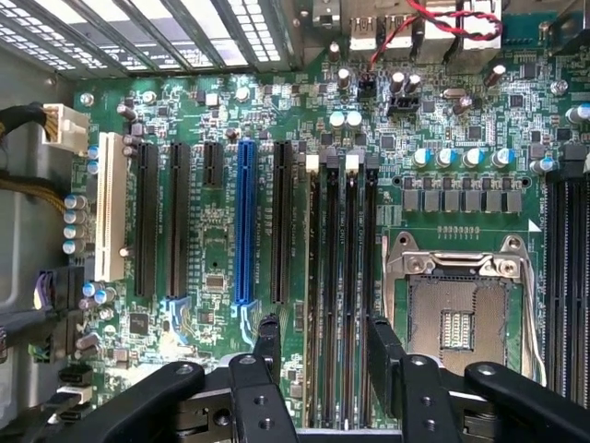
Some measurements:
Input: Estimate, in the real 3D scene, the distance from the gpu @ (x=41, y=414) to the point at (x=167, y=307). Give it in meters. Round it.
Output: I can't see the gpu here.
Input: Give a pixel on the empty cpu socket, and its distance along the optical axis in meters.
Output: (x=456, y=313), 0.19 meters
